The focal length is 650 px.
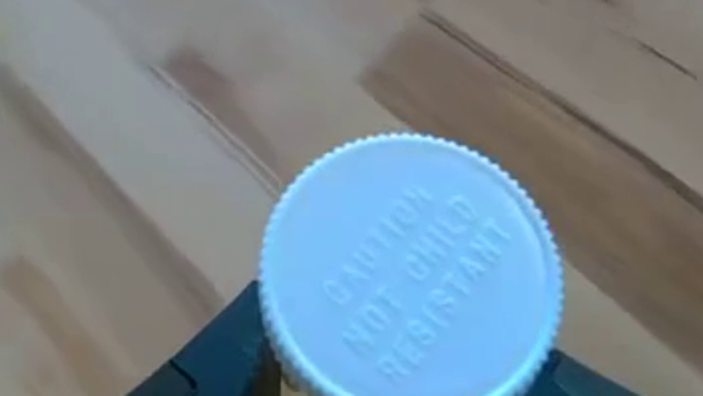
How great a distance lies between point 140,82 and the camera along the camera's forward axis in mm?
243

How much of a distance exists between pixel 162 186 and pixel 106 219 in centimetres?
2.4

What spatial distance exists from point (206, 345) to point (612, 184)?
0.571 ft

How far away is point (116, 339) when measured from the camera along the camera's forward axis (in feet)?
0.722

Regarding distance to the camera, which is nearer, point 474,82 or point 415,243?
point 415,243

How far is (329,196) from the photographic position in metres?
0.064

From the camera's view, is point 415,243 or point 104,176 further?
point 104,176

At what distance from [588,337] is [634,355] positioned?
0.045ft

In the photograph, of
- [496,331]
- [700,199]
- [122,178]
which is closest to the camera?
[496,331]

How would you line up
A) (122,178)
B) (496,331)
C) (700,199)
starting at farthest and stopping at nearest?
(122,178) → (700,199) → (496,331)

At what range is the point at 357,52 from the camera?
237 millimetres

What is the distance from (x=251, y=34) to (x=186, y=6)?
0.102 ft

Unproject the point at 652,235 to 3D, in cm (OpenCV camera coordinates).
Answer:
(9.4, 1.2, 21.1)

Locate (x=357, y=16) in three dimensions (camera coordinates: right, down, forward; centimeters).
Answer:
(0.2, -6.7, 24.0)

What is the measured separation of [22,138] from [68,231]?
0.045m

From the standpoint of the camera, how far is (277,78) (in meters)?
0.238

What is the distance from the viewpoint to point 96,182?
9.26 inches

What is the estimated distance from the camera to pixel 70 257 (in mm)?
229

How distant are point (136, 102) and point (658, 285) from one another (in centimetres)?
19.1

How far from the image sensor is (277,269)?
6.1cm

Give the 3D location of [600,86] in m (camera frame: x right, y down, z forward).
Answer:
(0.083, -0.038, 0.225)

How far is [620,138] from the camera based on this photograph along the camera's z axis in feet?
0.721

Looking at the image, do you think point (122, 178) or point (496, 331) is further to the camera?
point (122, 178)
